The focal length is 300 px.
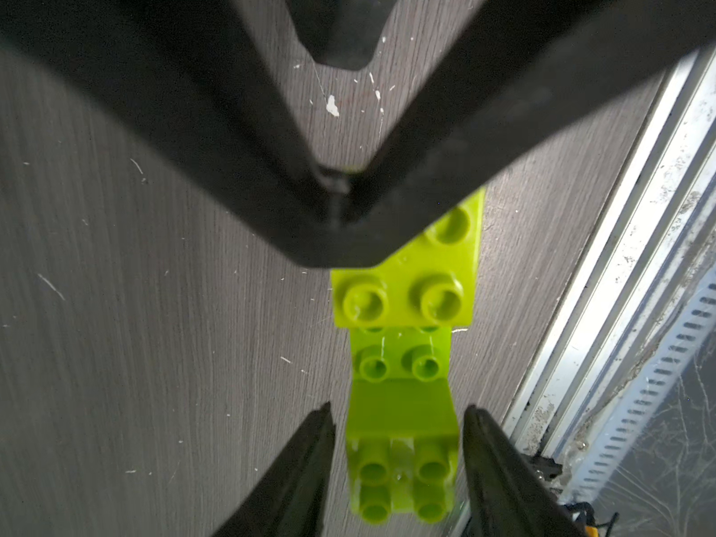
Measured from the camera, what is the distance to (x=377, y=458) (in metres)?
0.078

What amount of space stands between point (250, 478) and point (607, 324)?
350mm

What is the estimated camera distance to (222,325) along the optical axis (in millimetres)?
248

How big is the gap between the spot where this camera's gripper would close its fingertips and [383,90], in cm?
16.7

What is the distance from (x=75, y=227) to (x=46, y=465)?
243 millimetres

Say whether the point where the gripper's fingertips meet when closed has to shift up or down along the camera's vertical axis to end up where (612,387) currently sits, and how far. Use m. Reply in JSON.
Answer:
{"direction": "down", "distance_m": 0.050}

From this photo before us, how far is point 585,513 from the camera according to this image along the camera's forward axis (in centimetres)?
27.1

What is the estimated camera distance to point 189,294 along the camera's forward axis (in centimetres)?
24.1

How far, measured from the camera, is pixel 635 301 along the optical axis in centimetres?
20.8

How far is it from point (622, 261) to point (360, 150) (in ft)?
0.666

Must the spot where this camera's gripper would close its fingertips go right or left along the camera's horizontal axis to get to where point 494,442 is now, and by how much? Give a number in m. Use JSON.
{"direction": "right", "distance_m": 0.023}

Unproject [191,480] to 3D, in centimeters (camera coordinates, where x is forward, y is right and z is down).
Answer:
(32.2, -16.0, 19.4)

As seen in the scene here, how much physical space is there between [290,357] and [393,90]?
199 millimetres

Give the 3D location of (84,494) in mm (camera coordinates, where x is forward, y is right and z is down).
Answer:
(339, -267, 209)

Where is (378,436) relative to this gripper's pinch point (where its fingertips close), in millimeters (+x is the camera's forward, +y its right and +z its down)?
(-18, -6, -7)

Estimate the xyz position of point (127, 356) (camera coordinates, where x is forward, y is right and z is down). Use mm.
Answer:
(268, -183, 66)

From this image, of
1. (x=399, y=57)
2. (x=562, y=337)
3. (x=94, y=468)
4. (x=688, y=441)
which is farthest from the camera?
(x=94, y=468)

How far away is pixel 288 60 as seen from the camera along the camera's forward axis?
17.5 cm

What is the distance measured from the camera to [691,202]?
0.584ft

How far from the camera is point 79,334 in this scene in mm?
263

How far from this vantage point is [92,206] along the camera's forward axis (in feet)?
0.726

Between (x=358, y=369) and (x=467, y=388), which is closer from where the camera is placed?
(x=358, y=369)

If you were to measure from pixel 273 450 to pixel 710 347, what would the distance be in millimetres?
388

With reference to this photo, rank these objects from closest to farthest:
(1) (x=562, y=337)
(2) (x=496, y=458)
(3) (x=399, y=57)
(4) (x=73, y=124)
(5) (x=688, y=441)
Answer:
(2) (x=496, y=458) → (3) (x=399, y=57) → (4) (x=73, y=124) → (1) (x=562, y=337) → (5) (x=688, y=441)

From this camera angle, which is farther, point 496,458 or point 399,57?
point 399,57

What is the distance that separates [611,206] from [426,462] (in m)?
0.211

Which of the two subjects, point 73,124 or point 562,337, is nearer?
point 73,124
